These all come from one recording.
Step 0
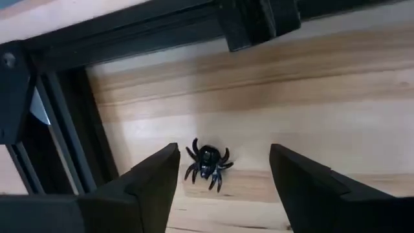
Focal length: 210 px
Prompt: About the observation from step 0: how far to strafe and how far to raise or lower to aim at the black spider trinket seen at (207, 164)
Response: Slide 1cm to the left and 1cm down.

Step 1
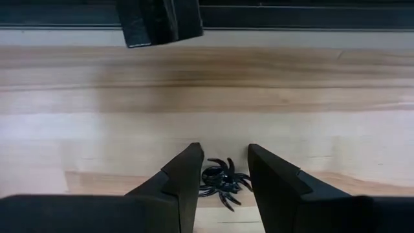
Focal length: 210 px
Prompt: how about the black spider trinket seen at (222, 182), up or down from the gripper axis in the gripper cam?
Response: The answer is down.

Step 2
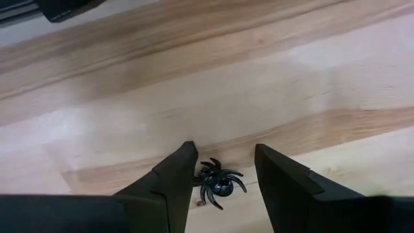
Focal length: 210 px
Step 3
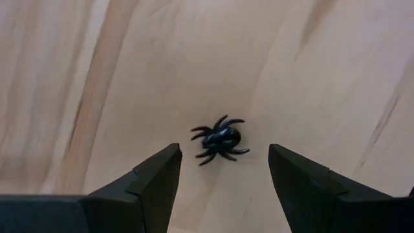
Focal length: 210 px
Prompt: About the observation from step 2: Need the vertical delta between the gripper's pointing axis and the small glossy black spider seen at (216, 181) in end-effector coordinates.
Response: Around 1cm down, I think.

